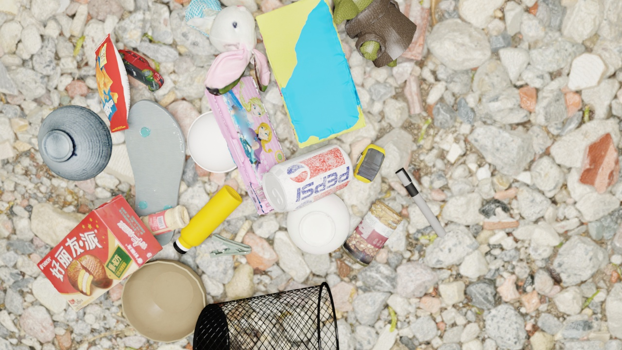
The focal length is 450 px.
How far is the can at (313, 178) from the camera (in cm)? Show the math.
Opposite edges: (265, 195), (350, 162)
True size ≈ 14.8 cm
Size in the image = √((350 - 265)² + (195 - 162)²) = 91 px
Distance = focal length × true size / size in the image = 450 × 14.8 / 91 = 73.2 cm
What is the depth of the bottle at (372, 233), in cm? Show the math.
Opposite edges: (390, 207), (352, 259)
True size ≈ 11.1 cm
Size in the image = √((390 - 352)² + (259 - 207)²) = 64 px
Distance = focal length × true size / size in the image = 450 × 11.1 / 64 = 78.0 cm
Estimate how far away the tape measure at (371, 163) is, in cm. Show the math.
Opposite edges: (377, 145), (360, 181)
True size ≈ 6.6 cm
Size in the image = √((377 - 360)² + (181 - 145)²) = 40 px
Distance = focal length × true size / size in the image = 450 × 6.6 / 40 = 74.2 cm
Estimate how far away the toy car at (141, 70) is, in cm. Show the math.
Opposite edges: (118, 50), (163, 83)
True size ≈ 9.5 cm
Size in the image = √((163 - 118)² + (83 - 50)²) = 56 px
Distance = focal length × true size / size in the image = 450 × 9.5 / 56 = 76.3 cm
